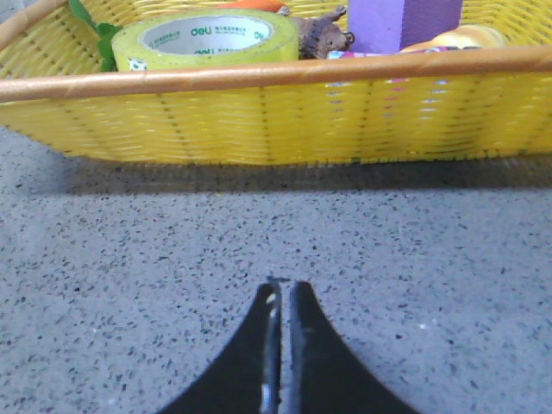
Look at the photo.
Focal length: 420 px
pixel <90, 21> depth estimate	0.331 meters
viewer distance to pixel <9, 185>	0.243 meters
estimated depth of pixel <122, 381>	0.145 meters
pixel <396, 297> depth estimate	0.167 meters
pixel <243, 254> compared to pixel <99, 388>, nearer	pixel <99, 388>
